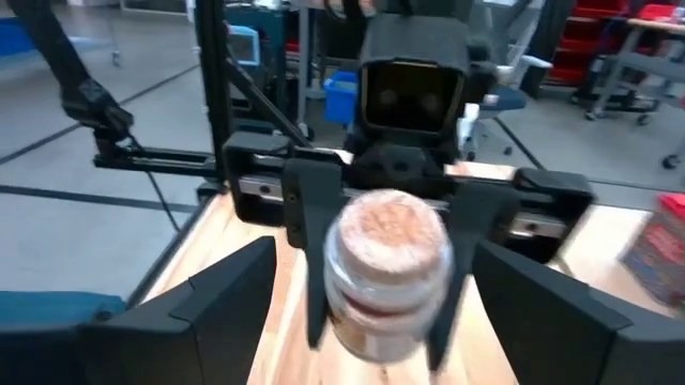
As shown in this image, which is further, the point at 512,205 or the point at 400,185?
the point at 400,185

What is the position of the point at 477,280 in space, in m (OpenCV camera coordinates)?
(0.041, 0.026, 0.105)

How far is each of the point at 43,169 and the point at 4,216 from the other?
0.519 metres

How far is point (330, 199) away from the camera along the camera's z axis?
0.158 m

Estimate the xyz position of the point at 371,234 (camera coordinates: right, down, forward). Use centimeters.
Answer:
(0.8, 1.1, 10.0)

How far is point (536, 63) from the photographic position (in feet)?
8.945

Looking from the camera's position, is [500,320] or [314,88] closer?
[500,320]

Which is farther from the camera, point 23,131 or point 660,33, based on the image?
point 660,33

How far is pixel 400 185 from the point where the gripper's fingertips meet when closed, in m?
0.073

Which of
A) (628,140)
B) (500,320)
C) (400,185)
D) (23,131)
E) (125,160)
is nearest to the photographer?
(500,320)

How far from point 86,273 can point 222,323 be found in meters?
1.804

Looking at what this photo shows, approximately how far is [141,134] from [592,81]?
4.764 metres

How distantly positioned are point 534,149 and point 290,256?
3056mm

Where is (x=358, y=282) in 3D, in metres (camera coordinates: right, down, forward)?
(0.004, 0.025, 0.098)

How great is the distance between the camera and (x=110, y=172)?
217.7 cm

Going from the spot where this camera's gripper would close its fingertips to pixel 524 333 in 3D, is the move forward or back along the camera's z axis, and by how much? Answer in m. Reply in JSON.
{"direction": "back", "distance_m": 0.028}

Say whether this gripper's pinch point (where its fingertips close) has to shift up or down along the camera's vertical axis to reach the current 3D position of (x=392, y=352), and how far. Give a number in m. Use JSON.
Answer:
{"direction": "down", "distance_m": 0.033}

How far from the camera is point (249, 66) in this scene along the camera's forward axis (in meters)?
2.457

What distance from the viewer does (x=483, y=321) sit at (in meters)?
0.462

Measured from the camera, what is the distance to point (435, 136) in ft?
0.577

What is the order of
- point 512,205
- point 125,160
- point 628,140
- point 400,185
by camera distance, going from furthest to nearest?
point 628,140 > point 125,160 > point 400,185 > point 512,205

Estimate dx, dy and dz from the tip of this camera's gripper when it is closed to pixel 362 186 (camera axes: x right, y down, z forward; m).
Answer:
(-0.001, -0.023, 0.073)

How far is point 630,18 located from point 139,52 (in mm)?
5782

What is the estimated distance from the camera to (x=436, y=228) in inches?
3.94

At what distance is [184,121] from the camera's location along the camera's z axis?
2926 millimetres

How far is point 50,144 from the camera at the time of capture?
8.018 ft

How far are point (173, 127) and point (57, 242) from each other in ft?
4.637
